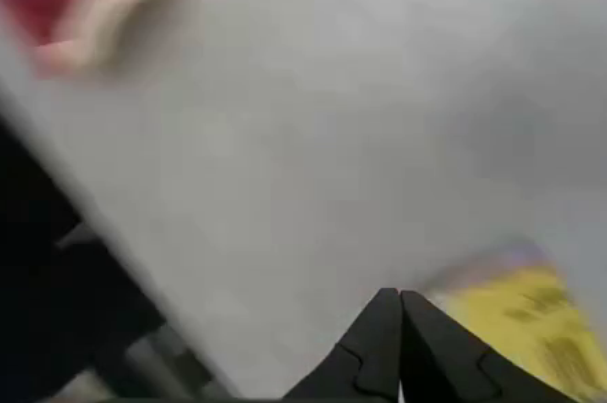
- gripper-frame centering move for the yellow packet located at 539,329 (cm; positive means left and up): (-5, -4)
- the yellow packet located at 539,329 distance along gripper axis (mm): 43
